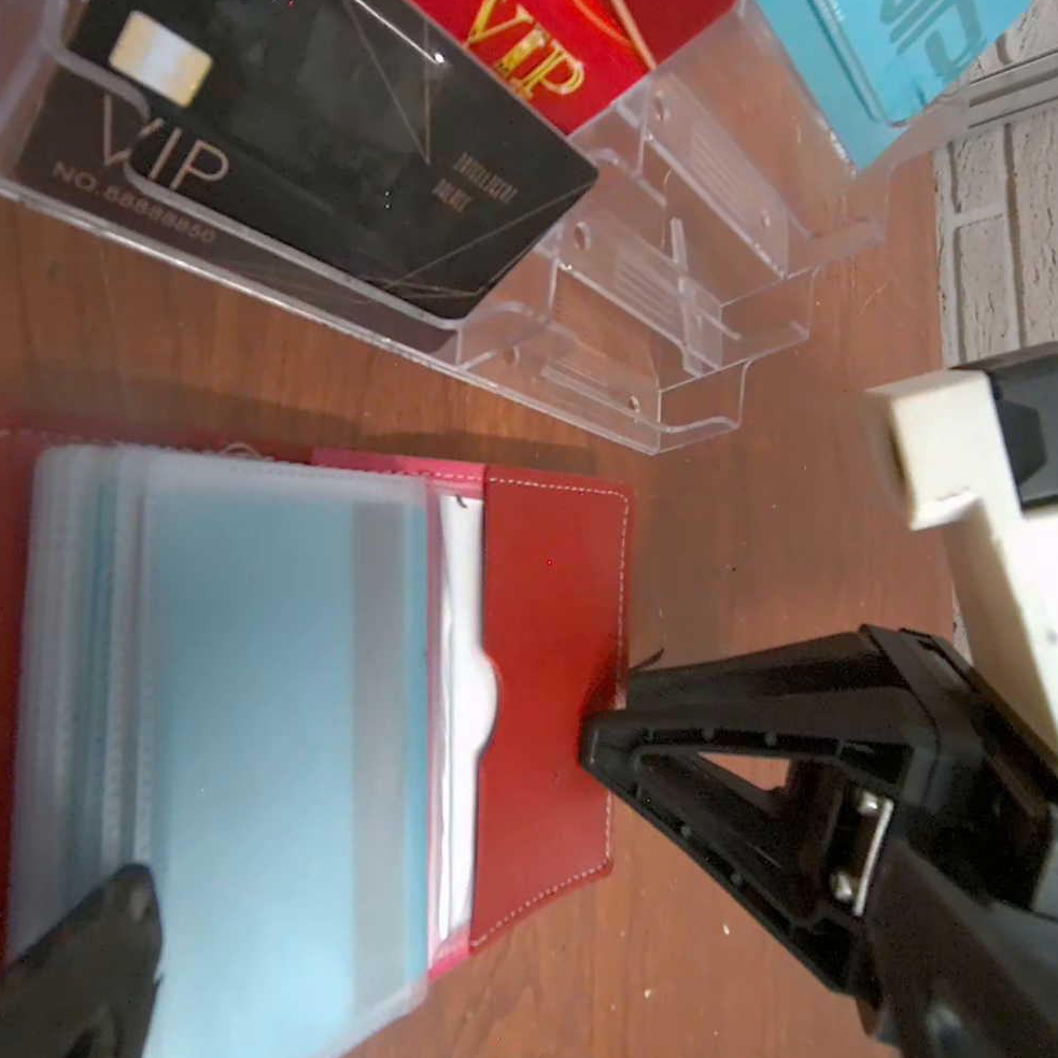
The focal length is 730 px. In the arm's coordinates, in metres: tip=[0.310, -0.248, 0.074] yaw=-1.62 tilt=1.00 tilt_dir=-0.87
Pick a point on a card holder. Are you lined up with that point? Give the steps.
Card holder: at (551, 658)
Going straight down, the gripper lands at: (316, 831)
Gap right in the image ≈ 0.075 m
Gap up in the image ≈ 0.021 m
Image right, in the arm's axes = (cos(yaw), sin(yaw)) = (cos(-1.62), sin(-1.62)) = (-0.049, -0.999)
Image up, in the arm's axes = (-sin(yaw), cos(yaw)) = (0.999, -0.049)
Move = gap right * image right + gap up * image up = 0.075 * (-0.049, -0.999) + 0.021 * (0.999, -0.049) = (0.017, -0.076) m
New position = tip + move = (0.310, -0.248) + (0.017, -0.076) = (0.327, -0.324) m
Length of the move = sqrt(0.017^2 + (-0.076)^2) = 0.078 m
Lined up (within 0.02 m)? 0.078 >= 0.02, so no
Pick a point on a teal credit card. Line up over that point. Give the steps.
Teal credit card: at (254, 702)
Going straight down, the gripper lands at: (316, 831)
Gap right in the image ≈ -0.013 m
Gap up in the image ≈ 0.020 m
Image right, in the arm's axes = (cos(yaw), sin(yaw)) = (cos(-1.62), sin(-1.62)) = (-0.049, -0.999)
Image up, in the arm's axes = (-sin(yaw), cos(yaw)) = (0.999, -0.049)
Move = gap right * image right + gap up * image up = -0.013 * (-0.049, -0.999) + 0.020 * (0.999, -0.049) = (0.021, 0.012) m
New position = tip + move = (0.310, -0.248) + (0.021, 0.012) = (0.331, -0.236) m
Length of the move = sqrt(0.021^2 + 0.012^2) = 0.024 m
Lined up already (within 0.02 m)? 0.024 >= 0.02, so no
